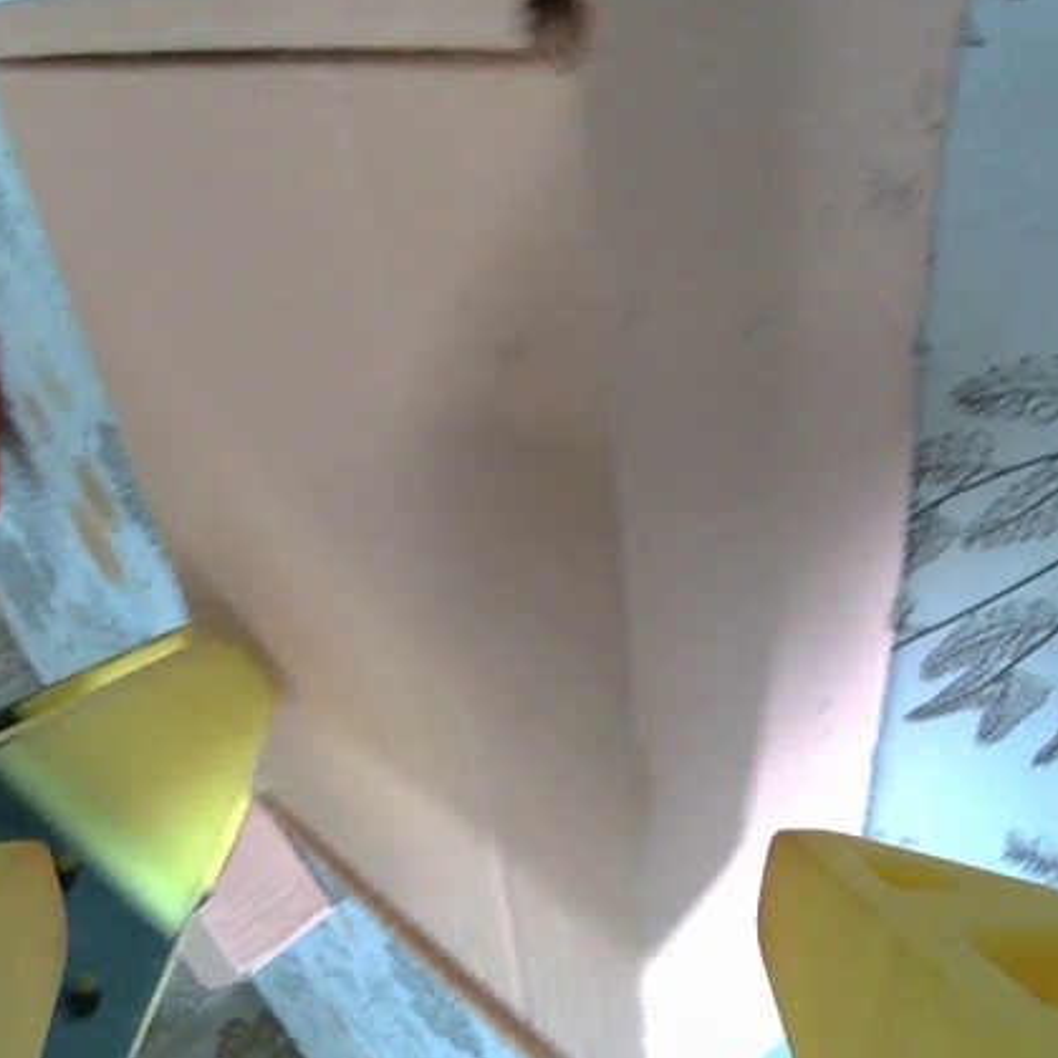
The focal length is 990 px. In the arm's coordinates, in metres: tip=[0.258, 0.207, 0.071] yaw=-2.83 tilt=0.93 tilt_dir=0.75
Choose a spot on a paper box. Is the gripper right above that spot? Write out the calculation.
Paper box: at (491, 248)
Going straight down, the gripper lands at: (555, 771)
Offset right in the image: about -0.013 m
Offset up in the image: about 0.054 m
Image right, in the arm's axes = (cos(yaw), sin(yaw)) = (cos(-2.83), sin(-2.83)) = (-0.952, -0.307)
Image up, in the arm's axes = (-sin(yaw), cos(yaw)) = (0.307, -0.952)
Move = offset right * image right + offset up * image up = -0.013 * (-0.952, -0.307) + 0.054 * (0.307, -0.952) = (0.029, -0.047) m
Target = tip + move = (0.258, 0.207) + (0.029, -0.047) = (0.287, 0.160) m
Distance to move = sqrt(0.029^2 + (-0.047)^2) = 0.055 m
Lined up (within 0.02 m)? 0.055 >= 0.02, so no
